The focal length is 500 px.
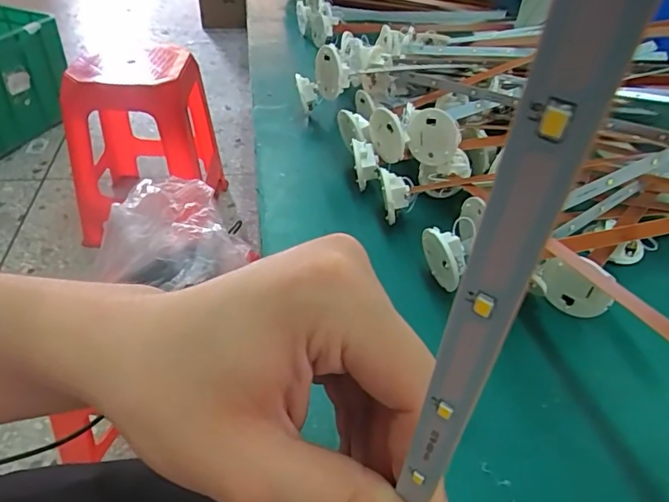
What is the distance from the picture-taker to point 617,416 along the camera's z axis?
0.246 m

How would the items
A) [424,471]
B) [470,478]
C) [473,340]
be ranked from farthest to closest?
[470,478], [424,471], [473,340]

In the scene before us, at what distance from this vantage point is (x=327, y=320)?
0.126m

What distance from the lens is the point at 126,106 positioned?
4.031ft

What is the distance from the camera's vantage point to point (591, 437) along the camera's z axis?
0.236 metres

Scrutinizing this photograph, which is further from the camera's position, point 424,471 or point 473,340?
point 424,471

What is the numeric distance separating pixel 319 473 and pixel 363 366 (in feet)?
0.113

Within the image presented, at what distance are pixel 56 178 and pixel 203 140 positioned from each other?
62.1 centimetres

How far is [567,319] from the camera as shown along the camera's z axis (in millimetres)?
293

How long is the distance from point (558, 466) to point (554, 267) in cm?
10.7

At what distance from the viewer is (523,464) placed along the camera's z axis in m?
0.224

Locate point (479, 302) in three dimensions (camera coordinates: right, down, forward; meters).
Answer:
(0.024, 0.008, 0.081)

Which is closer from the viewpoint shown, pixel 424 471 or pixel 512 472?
pixel 424 471

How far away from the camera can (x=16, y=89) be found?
1816mm

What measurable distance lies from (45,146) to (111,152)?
17.77 inches

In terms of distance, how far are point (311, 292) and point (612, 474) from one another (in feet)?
0.603

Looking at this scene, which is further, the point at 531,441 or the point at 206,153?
the point at 206,153

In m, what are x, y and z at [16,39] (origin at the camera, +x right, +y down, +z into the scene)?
(-1.161, -0.773, 1.830)

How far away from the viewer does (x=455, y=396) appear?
10.0 cm

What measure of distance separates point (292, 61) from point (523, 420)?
0.511 m

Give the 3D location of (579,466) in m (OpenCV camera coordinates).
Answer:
(0.110, 0.097, 0.225)

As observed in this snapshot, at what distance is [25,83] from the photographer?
1.847 meters

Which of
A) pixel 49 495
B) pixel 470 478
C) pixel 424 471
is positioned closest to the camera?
pixel 424 471
